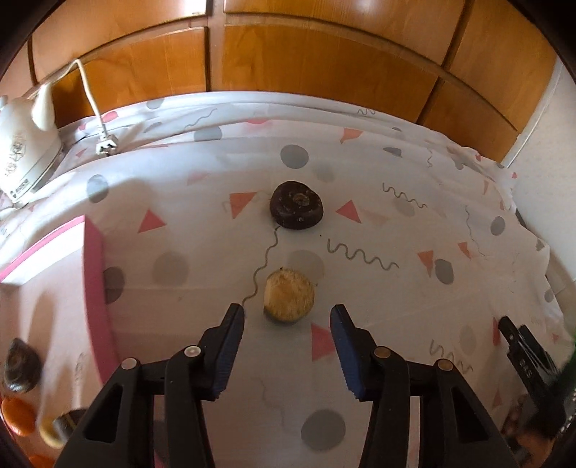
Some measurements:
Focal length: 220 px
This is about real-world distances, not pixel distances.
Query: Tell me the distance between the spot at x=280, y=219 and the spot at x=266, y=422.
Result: Approximately 0.149 meters.
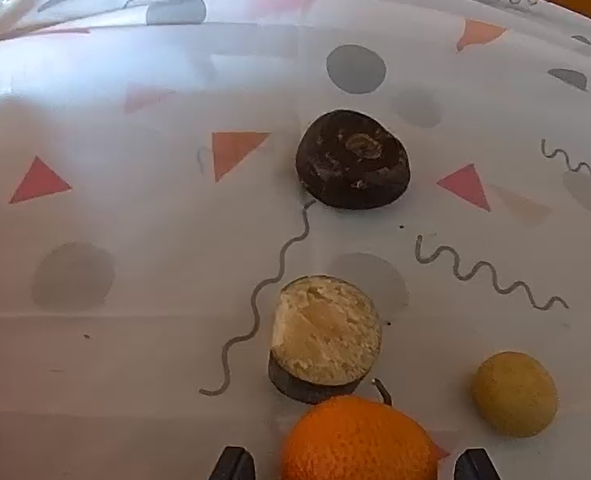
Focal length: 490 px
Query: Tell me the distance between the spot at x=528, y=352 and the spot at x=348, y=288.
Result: Approximately 0.078 meters.
